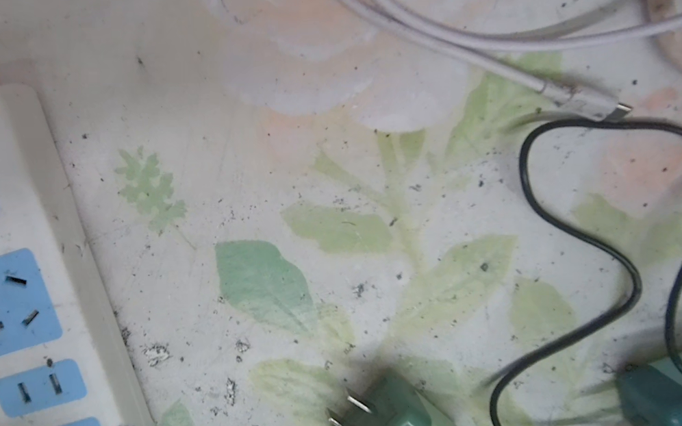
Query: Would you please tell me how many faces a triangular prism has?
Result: Five faces
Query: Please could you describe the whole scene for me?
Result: A pale surface with a faded floral print is covered in small dark specks and scuffs. A white power strip with blue socket panels is on the left, while a white cable and a black cord are on the right. At the bottom there is a green plug with metal prongs, and another dark green object is near the lower right corner.
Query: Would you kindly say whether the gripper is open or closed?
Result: I can't tell, because the gripper's jaws aren't clearly visible in this photo.
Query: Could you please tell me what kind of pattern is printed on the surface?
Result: Flowers and green leaves
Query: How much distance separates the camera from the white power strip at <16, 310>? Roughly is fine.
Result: About 15 cm
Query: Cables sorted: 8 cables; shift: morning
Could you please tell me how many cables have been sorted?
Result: 8 cables
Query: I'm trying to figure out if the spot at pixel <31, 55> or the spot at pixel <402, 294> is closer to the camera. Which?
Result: The spot at pixel <31, 55>
